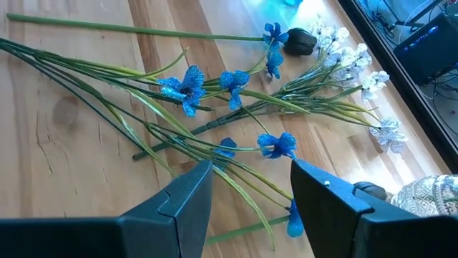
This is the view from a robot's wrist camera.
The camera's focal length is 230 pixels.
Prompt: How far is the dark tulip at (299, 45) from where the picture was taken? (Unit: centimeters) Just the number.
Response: 30.8

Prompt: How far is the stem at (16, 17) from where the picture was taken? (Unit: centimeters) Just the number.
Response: 19.4

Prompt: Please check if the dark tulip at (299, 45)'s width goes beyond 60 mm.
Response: no

